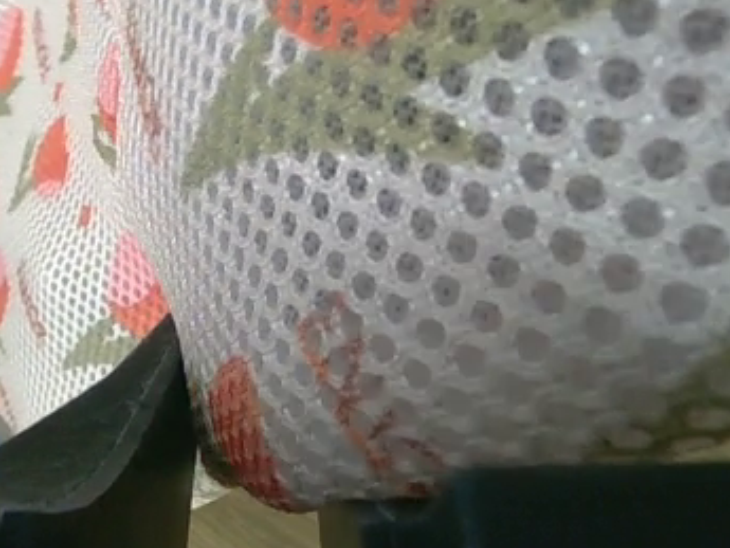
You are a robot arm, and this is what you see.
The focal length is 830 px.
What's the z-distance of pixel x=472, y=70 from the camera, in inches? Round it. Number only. 3
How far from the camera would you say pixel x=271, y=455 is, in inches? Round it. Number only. 4
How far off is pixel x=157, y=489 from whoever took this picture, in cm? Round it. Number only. 10
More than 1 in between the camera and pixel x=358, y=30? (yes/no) yes
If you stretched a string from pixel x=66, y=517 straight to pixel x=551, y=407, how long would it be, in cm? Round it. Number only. 4
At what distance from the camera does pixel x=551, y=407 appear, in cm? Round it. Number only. 7
